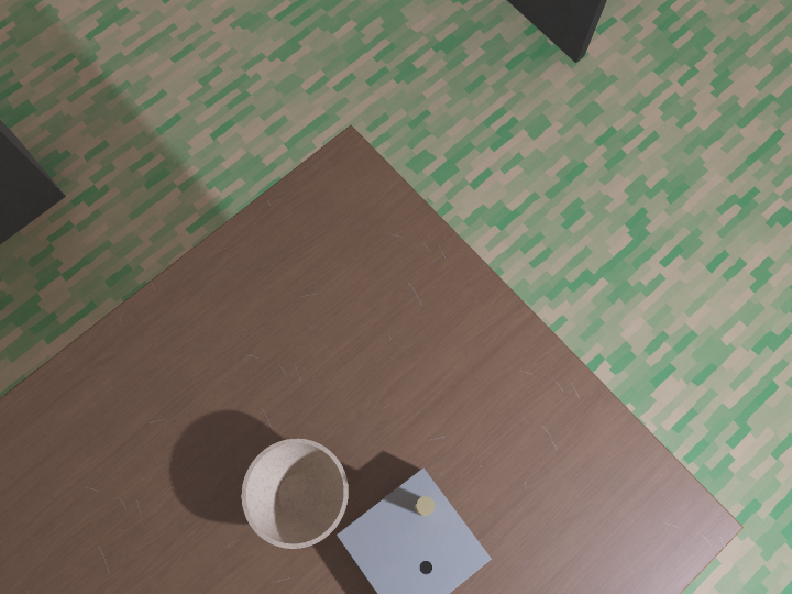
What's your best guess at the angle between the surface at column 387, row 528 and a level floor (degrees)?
0

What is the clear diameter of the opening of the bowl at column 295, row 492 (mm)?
103

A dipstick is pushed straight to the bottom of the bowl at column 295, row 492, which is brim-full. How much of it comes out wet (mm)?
51

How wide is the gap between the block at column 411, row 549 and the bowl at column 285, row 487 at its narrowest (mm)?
11

